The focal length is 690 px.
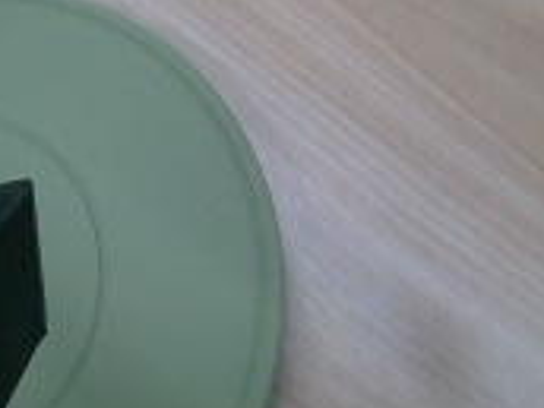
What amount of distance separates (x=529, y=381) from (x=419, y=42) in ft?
0.284

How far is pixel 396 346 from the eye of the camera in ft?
0.519

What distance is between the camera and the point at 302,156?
0.562 ft

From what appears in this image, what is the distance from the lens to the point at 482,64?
17.6 cm

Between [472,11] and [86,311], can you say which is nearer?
[86,311]

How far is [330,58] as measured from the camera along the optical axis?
0.585 feet

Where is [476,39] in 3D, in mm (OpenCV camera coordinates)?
(53, -43, 178)

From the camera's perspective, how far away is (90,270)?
158mm

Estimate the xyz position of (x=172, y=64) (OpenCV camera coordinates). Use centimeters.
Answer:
(-2.5, -3.5, 17.1)

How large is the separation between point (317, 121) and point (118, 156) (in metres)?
0.050

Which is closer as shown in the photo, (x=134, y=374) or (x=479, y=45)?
(x=134, y=374)

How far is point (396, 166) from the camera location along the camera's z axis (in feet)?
0.556

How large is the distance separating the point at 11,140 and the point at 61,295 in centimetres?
4.2

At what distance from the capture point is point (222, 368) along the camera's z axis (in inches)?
5.95

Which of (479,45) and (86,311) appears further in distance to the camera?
(479,45)

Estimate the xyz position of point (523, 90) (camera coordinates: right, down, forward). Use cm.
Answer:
(6.4, -2.9, 17.4)

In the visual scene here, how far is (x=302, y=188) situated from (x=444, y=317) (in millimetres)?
45

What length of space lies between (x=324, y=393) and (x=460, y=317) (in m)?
0.036

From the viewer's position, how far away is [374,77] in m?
0.176

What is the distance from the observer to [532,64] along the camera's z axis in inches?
6.90
